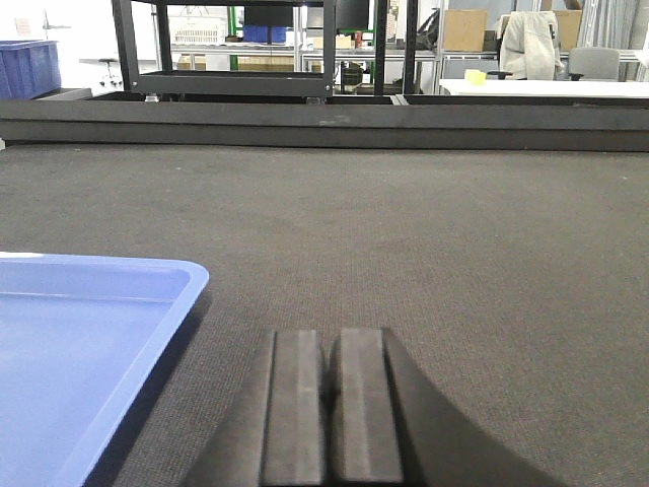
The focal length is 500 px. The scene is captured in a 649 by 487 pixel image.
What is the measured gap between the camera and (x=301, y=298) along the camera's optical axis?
438 millimetres

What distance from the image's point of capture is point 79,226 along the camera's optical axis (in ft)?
1.967

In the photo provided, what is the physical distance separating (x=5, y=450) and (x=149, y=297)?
166 mm

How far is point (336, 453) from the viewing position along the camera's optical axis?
0.078 meters

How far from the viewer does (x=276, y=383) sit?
93mm

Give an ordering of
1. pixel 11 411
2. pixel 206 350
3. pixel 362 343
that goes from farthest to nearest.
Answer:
1. pixel 206 350
2. pixel 11 411
3. pixel 362 343

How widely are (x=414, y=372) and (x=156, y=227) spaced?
0.545 meters

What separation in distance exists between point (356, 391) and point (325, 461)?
1.8 cm

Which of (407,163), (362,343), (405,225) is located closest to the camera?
(362,343)

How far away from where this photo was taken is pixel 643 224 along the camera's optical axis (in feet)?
1.974

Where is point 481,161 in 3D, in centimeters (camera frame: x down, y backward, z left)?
(-11.6, -89.9, -28.1)

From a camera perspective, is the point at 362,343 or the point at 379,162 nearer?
the point at 362,343

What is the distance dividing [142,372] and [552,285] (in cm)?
35.7

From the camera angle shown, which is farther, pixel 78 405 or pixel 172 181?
pixel 172 181

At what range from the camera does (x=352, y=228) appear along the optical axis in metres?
0.598

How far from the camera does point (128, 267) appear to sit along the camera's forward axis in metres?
0.424

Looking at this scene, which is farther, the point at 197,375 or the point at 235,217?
the point at 235,217

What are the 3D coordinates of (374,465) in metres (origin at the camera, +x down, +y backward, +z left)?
(0.035, -0.075, -0.007)

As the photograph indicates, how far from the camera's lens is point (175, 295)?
1.406 feet

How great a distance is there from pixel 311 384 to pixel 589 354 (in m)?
0.339

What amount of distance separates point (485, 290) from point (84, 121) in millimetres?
830

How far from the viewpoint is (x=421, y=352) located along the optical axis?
1.201 feet

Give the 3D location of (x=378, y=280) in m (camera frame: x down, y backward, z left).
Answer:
(0.051, -0.472, -0.051)
